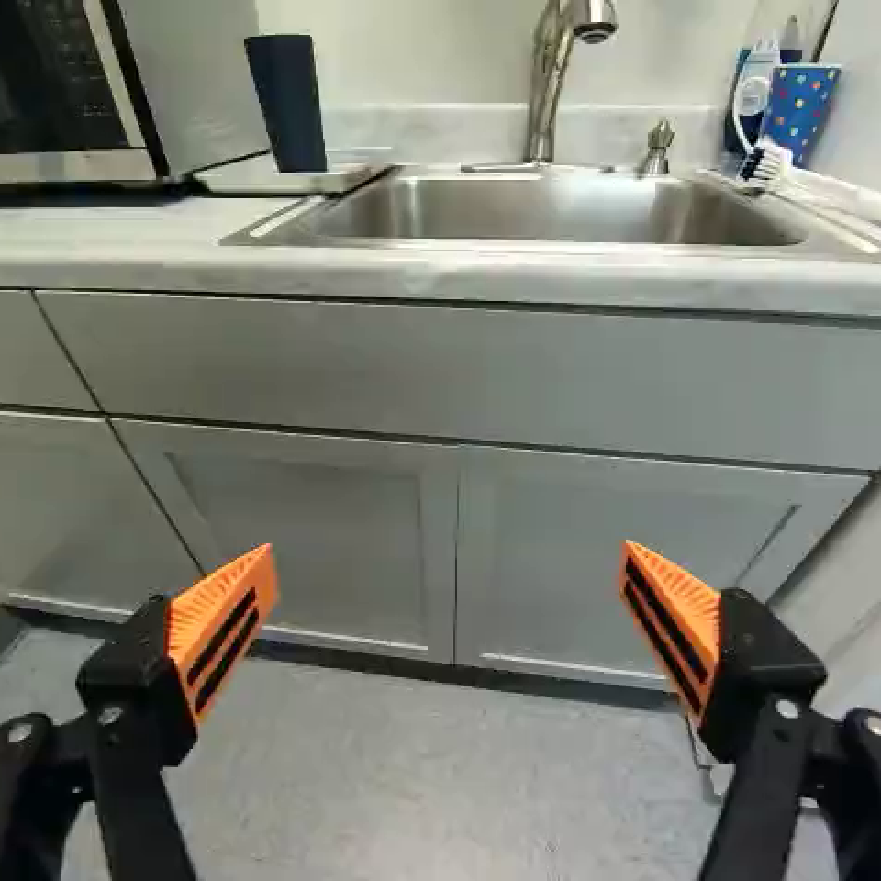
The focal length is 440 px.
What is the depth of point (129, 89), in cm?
48.5
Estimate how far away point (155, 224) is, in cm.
49.8
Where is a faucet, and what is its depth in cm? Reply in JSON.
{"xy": [547, 78], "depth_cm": 72.8}
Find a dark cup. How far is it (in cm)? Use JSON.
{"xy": [283, 65], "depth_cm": 56.5}
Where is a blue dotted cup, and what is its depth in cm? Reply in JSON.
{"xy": [801, 87], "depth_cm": 60.1}
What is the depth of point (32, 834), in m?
0.090
